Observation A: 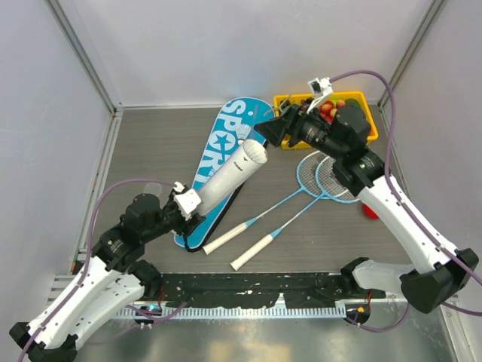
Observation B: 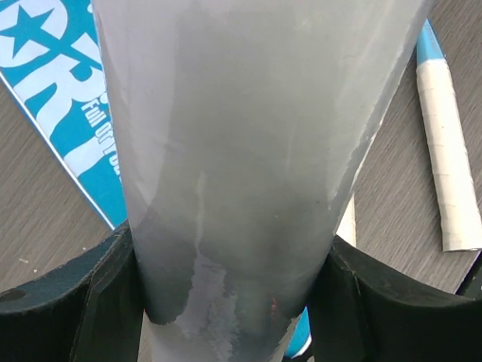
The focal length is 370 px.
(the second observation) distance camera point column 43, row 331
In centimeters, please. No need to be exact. 6 centimeters.
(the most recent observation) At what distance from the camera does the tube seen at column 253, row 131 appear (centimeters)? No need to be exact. 6 centimeters.
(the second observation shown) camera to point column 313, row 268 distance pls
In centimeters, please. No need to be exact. 10 centimeters.
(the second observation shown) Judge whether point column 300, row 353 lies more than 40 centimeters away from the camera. No.
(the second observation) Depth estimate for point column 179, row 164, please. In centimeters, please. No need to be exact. 7 centimeters.
